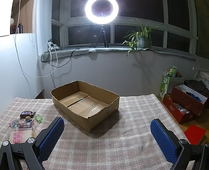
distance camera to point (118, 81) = 86.1 centimeters.
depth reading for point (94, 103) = 44.0 centimeters.
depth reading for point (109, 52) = 77.2 centimeters.
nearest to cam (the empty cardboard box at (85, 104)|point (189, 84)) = The empty cardboard box at (85, 104).
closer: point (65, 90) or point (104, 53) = Point (65, 90).
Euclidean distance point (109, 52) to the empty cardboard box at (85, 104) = 48.4 centimeters.
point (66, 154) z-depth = 21.6 centimeters.
